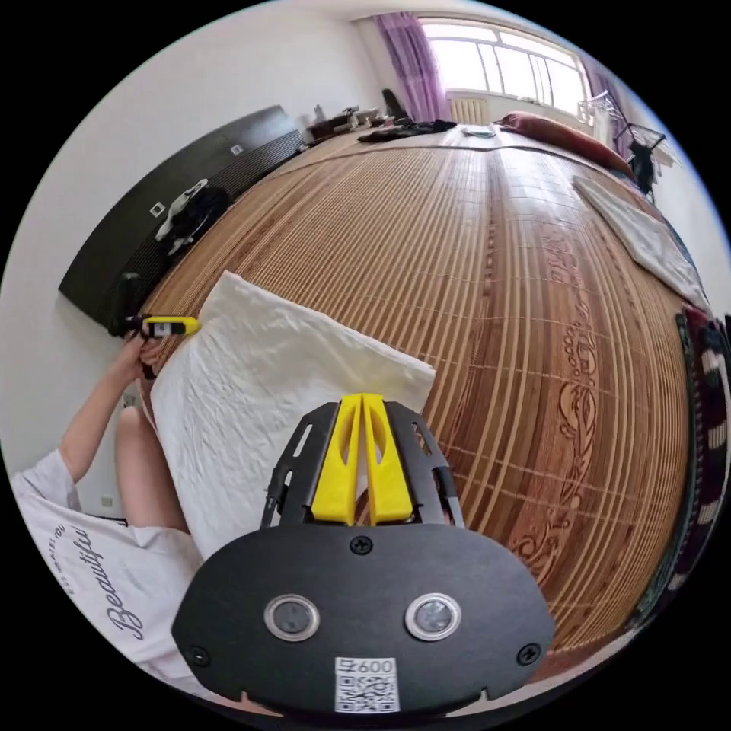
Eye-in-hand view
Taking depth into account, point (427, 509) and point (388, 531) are 17mm apart.
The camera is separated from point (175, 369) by 187mm.
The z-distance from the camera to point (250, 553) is 38mm.
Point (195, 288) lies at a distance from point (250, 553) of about 358mm.
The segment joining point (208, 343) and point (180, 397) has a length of 67mm.
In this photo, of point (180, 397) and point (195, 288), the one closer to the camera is point (180, 397).
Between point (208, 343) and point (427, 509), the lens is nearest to point (427, 509).
